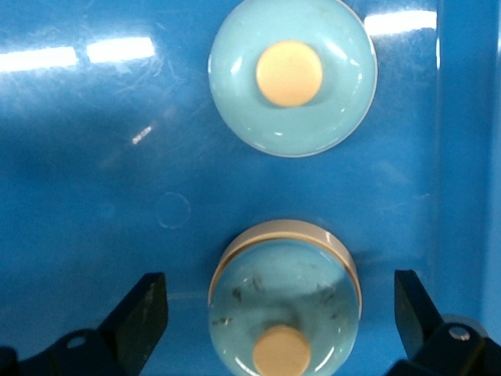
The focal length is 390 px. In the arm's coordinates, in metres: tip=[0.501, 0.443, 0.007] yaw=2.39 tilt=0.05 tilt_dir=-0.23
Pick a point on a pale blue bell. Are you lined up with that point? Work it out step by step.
Pale blue bell: at (287, 300)
Where the gripper would land: (280, 278)
Gap right in the image ~ 0.005 m
Gap up in the image ~ 0.008 m (measured parallel to the ground, though from here the point appears below the landing spot)
Image right, in the arm's axes = (cos(yaw), sin(yaw)) = (cos(2.39), sin(2.39)) = (-0.731, 0.683)
Image up, in the arm's axes = (-sin(yaw), cos(yaw)) = (-0.683, -0.731)
Move = gap right * image right + gap up * image up = 0.005 * (-0.731, 0.683) + 0.008 * (-0.683, -0.731) = (-0.009, -0.002) m
Target = tip + move = (0.501, 0.443) + (-0.009, -0.002) = (0.492, 0.441) m
Length of the move = sqrt((-0.009)**2 + (-0.002)**2) = 0.009 m
Lined up (within 0.02 m)? 0.009 < 0.02, so yes
